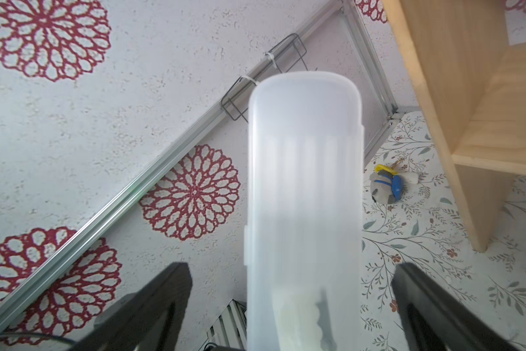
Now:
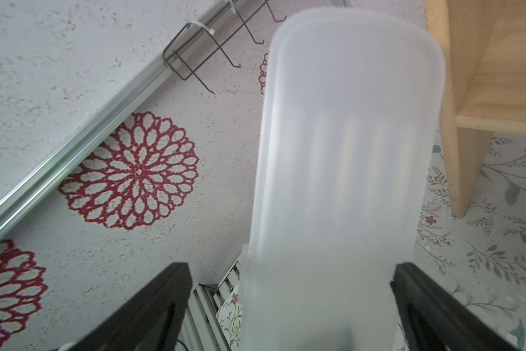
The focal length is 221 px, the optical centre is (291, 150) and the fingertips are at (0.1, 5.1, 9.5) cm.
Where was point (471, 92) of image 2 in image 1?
[465, 135]
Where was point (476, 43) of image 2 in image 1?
[466, 92]
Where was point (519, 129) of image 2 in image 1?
[503, 167]
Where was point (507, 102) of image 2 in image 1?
[494, 145]
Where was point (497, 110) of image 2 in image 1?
[485, 151]
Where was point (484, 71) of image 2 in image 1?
[478, 118]
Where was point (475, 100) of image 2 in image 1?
[467, 142]
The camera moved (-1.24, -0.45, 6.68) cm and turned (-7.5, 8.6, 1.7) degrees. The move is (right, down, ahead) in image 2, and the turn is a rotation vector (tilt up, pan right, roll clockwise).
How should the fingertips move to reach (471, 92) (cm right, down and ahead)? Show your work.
Match in image 1: (465, 135)
Lens distortion: small
Without the rotation = (465, 135) rotated by (7.5, -8.6, -1.7) degrees = (418, 104)
Disparity in x = 418 - 471 = -53 px
Pixels from centre = 418 - 291 = 127 px
Depth = (focal length * move right - pixels from centre * move ahead) / disparity = (221 * (-1.24) - 127 * 6.68) / (-53) = (-274.04 - 848.36) / (-53) = -1122.4 / (-53) = 21.2 cm
Right of the camera ~ 17.3 cm
Down from the camera ~ -5.1 cm
From the fingertips = (right, down, depth) - fingertips = (17.3, -5.1, 21.2) - (0.1, 5.1, 9.5) = (17.2, -10.2, 11.7) cm
Between the fingers? no
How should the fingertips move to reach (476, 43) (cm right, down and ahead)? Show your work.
Match in image 1: (466, 92)
Lens distortion: small
Without the rotation = (466, 92) rotated by (7.5, -8.6, -1.7) degrees = (421, 63)
Disparity in x = 421 - 476 = -55 px
Pixels from centre = 421 - 291 = 130 px
Depth = (focal length * move right - pixels from centre * move ahead) / disparity = (221 * (-1.24) - 130 * 6.68) / (-55) = (-274.04 - 868.4) / (-55) = -1142.44 / (-55) = 20.8 cm
Right of the camera ~ 17.4 cm
Down from the camera ~ -9.3 cm
From the fingertips = (right, down, depth) - fingertips = (17.4, -9.3, 20.8) - (0.1, 5.1, 9.5) = (17.3, -14.4, 11.3) cm
Between the fingers? no
